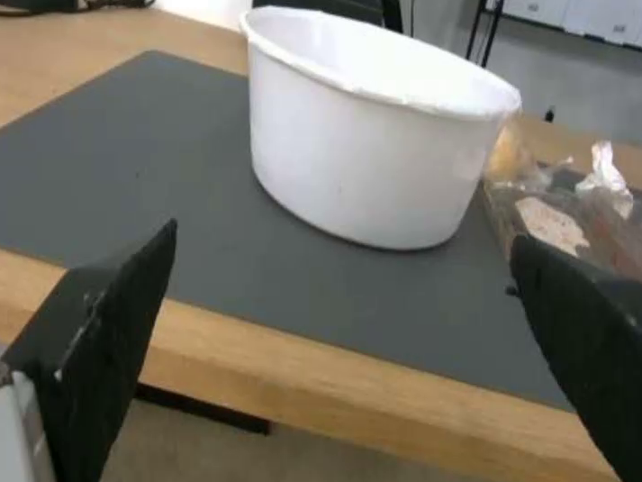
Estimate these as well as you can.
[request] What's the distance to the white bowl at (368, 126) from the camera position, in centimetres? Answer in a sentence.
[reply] The white bowl at (368, 126) is at a depth of 28 cm.
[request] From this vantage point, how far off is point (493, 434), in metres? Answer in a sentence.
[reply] The range from the camera to point (493, 434) is 0.23 m.
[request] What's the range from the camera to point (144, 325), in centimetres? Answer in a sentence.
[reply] The camera sees point (144, 325) at a depth of 11 cm.
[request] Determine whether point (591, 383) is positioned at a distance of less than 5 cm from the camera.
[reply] No
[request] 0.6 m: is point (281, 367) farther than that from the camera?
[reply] No
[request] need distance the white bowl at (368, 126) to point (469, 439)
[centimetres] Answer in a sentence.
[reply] Going straight from the white bowl at (368, 126) to point (469, 439) covers 15 cm.
